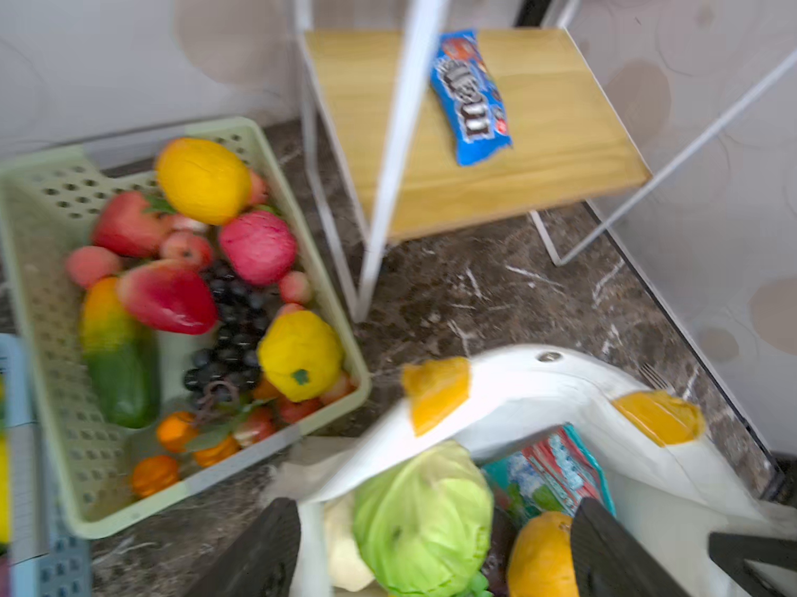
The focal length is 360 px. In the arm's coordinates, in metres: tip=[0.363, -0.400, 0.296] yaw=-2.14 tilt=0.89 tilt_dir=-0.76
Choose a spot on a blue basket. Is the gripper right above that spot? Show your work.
Blue basket: at (48, 556)
Where the gripper would land: (375, 498)
Error right in the picture ~ -0.202 m
Error up in the picture ~ -0.032 m
Picture right, in the arm's axes = (cos(yaw), sin(yaw)) = (cos(-2.14), sin(-2.14)) = (-0.539, -0.842)
Picture up, in the arm's axes = (-sin(yaw), cos(yaw)) = (0.842, -0.539)
Move = error right * picture right + error up * picture up = -0.202 * (-0.539, -0.842) + (-0.032) * (0.842, -0.539) = (0.082, 0.187) m
New position = tip + move = (0.363, -0.400) + (0.082, 0.187) = (0.445, -0.213) m
Length of the move = sqrt(0.082**2 + 0.187**2) = 0.204 m
Lined up (within 0.02 m)? 0.204 >= 0.02, so no
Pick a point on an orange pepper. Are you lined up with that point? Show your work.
Orange pepper: at (154, 474)
Where the gripper would land: (375, 498)
Error right in the picture ~ -0.170 m
Error up in the picture ~ 0.015 m
Picture right, in the arm's axes = (cos(yaw), sin(yaw)) = (cos(-2.14), sin(-2.14)) = (-0.539, -0.842)
Picture up, in the arm's axes = (-sin(yaw), cos(yaw)) = (0.842, -0.539)
Move = error right * picture right + error up * picture up = -0.170 * (-0.539, -0.842) + 0.015 * (0.842, -0.539) = (0.104, 0.135) m
New position = tip + move = (0.363, -0.400) + (0.104, 0.135) = (0.467, -0.265) m
Length of the move = sqrt(0.104**2 + 0.135**2) = 0.170 m
Lined up (within 0.02 m)? 0.170 >= 0.02, so no
